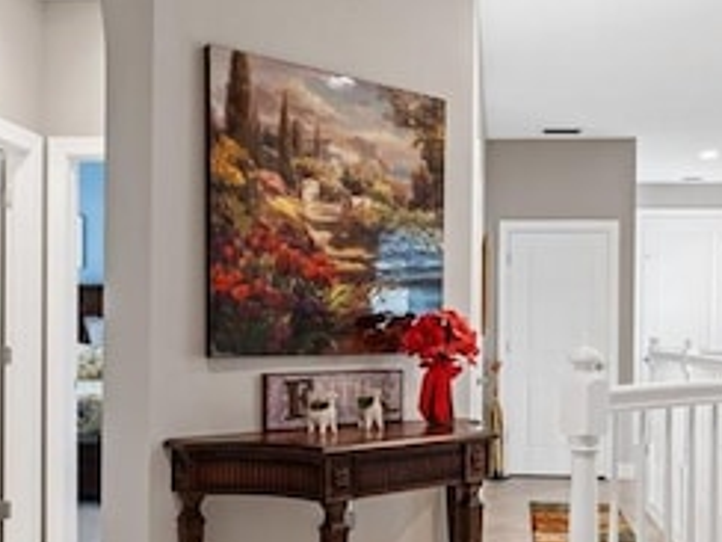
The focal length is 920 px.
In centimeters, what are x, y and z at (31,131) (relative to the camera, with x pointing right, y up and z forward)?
(-142, 59, 419)

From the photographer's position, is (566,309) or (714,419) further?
(566,309)

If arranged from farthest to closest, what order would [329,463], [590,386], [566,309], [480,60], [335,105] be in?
[566,309] > [480,60] > [335,105] > [329,463] > [590,386]

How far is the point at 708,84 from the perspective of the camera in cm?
584

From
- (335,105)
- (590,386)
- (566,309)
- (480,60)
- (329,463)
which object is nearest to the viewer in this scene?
(590,386)

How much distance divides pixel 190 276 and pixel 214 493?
2.17 ft

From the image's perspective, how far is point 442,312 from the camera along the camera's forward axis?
3.14 meters

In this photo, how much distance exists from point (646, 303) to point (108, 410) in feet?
25.1

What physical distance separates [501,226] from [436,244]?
167 inches

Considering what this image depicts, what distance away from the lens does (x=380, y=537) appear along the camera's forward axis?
3219 mm

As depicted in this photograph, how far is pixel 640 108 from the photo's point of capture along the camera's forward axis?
21.3 ft

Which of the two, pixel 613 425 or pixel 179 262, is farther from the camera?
pixel 179 262

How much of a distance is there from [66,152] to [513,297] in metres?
4.24

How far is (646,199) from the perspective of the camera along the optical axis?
9639mm

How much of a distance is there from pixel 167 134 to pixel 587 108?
4334mm

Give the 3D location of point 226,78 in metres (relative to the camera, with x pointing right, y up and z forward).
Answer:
(-0.41, 0.59, 2.95)

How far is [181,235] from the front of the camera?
2868 millimetres

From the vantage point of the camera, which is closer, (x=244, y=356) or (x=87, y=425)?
(x=244, y=356)

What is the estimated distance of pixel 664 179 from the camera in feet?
30.8

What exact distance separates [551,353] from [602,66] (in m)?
2.75

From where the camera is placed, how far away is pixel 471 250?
368 centimetres

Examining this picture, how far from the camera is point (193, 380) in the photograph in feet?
9.41

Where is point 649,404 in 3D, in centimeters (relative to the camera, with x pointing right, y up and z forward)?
(62, -29, 191)
